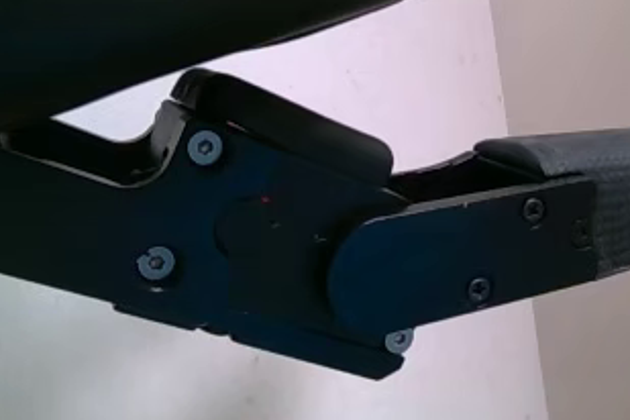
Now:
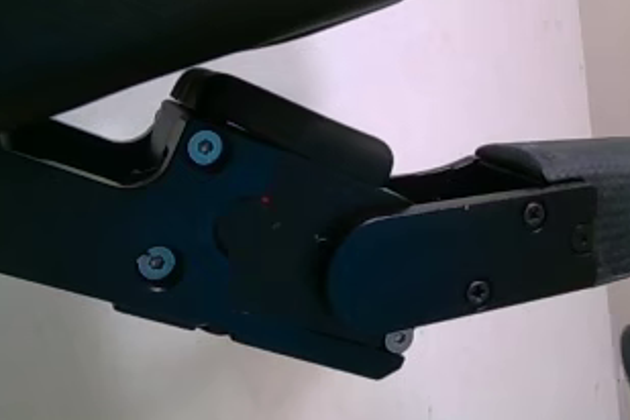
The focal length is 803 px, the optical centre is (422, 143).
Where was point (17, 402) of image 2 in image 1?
out of view
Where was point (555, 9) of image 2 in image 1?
[472, 43]
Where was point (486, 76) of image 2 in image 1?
[401, 120]
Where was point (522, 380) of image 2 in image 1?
out of view
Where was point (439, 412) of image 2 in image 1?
out of view
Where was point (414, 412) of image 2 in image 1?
out of view
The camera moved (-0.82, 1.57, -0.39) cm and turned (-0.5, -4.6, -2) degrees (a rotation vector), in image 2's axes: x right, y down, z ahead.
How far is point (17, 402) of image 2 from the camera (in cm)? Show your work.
Same point in image 1: out of view, so can't triangulate
Depth by eye ≈ 14.4 cm
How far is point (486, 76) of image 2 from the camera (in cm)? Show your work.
Same point in image 1: (401, 120)
Lens distortion: small
With the camera's turn undone = (401, 120) rotated by (0.5, 4.6, 2) degrees = (466, 113)
Parallax in y = 113 - 76 = 37 px
Pixels from centre = 113 - 143 = -30 px
Depth = (focal length · move down - pixels from centre · move ahead) / parallax = (803 · 1.57 - (-30) · (-0.39)) / 37 = (1260.71 - 11.7) / 37 = 1249.01 / 37 = 33.8 cm
